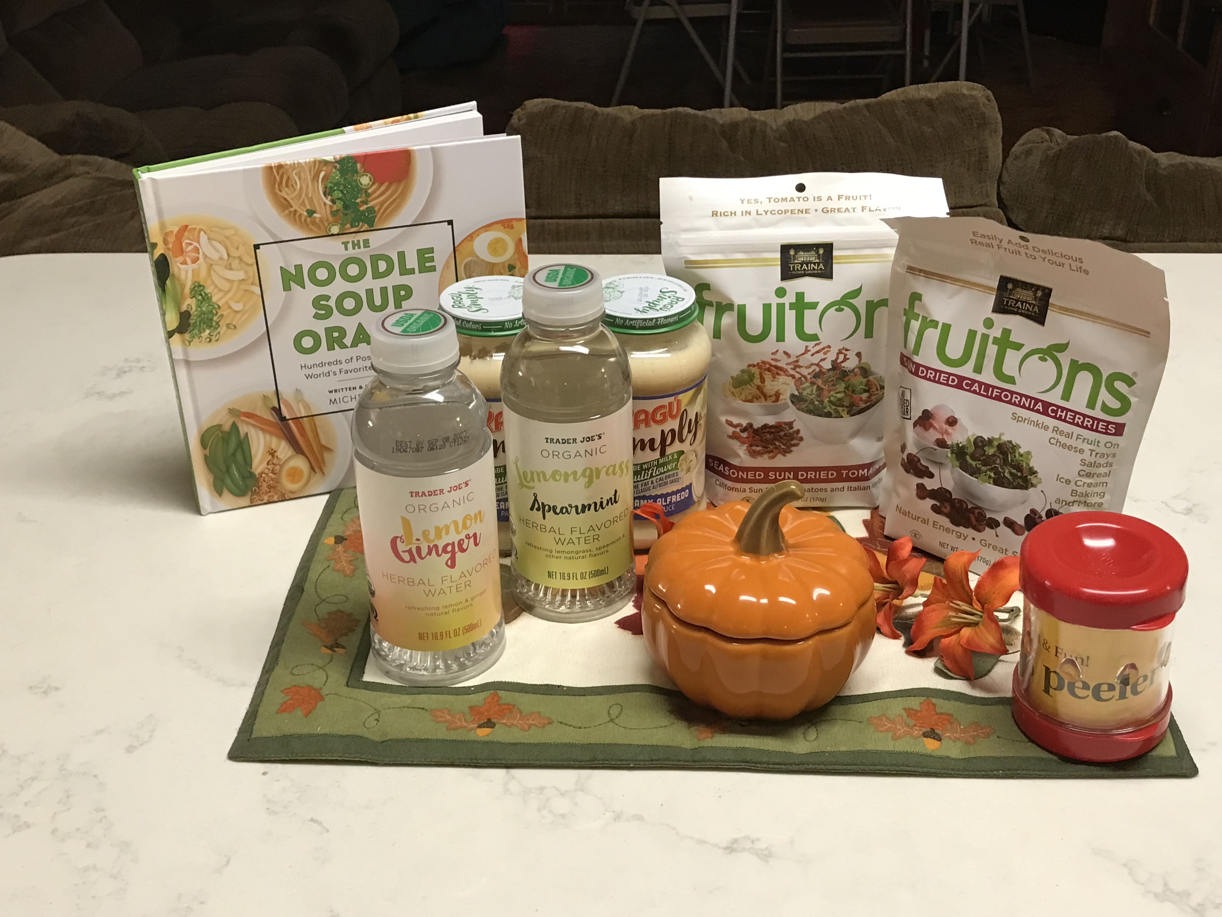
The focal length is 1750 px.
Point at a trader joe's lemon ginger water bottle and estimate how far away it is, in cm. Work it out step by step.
Position in the image: (425, 508)
Opposite edges: (411, 310), (440, 683)
Apparent span = √((440 − 411)² + (683 − 310)²) = 374 px
Actual span ≈ 19.2 cm
Depth = focal length × actual span ÷ apparent span = 1750 × 19.2 ÷ 374 = 89.8 cm
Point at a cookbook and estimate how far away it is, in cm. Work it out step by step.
Position in the image: (312, 283)
Opposite edges: (183, 433), (469, 103)
Apparent span = √((469 − 183)² + (433 − 103)²) = 437 px
Actual span ≈ 26.3 cm
Depth = focal length × actual span ÷ apparent span = 1750 × 26.3 ÷ 437 = 105.3 cm
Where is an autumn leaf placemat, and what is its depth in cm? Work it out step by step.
Position in the image: (611, 702)
Opposite edges: (266, 665), (1190, 760)
Apparent span = √((1190 − 266)² + (760 − 665)²) = 929 px
Actual span ≈ 48.7 cm
Depth = focal length × actual span ÷ apparent span = 1750 × 48.7 ÷ 929 = 91.7 cm
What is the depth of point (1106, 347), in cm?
93.4
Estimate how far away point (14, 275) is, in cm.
139.5
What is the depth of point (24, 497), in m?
1.110
